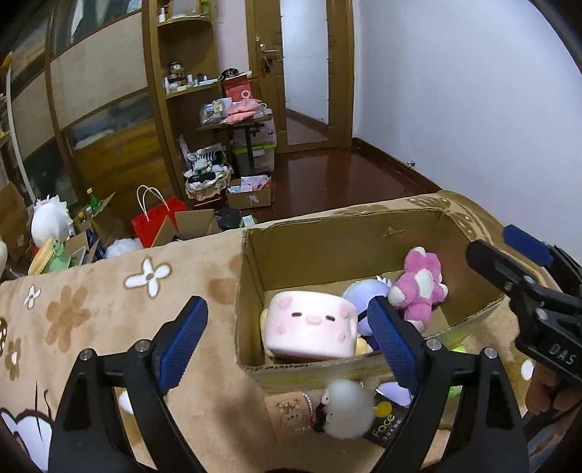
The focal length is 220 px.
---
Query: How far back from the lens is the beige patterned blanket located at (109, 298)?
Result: 0.285 m or so.
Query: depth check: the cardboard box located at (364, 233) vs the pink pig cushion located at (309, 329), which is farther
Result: The cardboard box is further away.
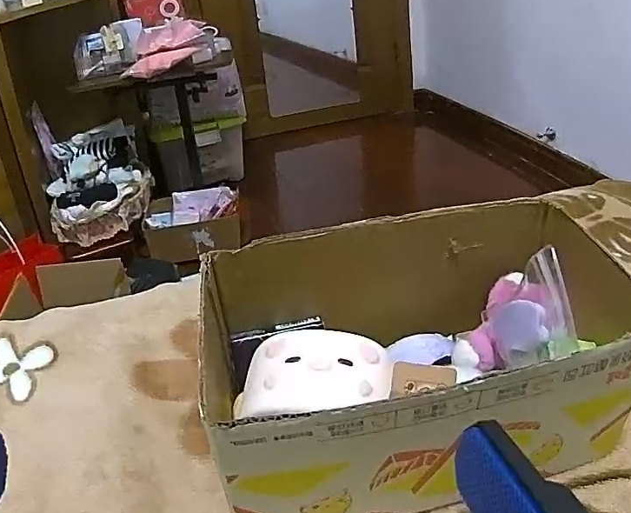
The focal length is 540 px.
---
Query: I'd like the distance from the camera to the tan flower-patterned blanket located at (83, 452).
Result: I'd estimate 0.326 m.
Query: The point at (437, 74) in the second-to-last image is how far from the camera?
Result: I'd say 0.864 m.
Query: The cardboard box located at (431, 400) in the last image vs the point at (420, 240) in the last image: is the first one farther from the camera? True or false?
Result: False.
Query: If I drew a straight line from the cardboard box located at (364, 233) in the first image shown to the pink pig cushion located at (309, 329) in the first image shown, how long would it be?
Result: Looks like 0.137 m.
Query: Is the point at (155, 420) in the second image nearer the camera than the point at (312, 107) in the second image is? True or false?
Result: True.
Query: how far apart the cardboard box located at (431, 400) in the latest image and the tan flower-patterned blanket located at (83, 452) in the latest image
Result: Roughly 0.243 m in a straight line.
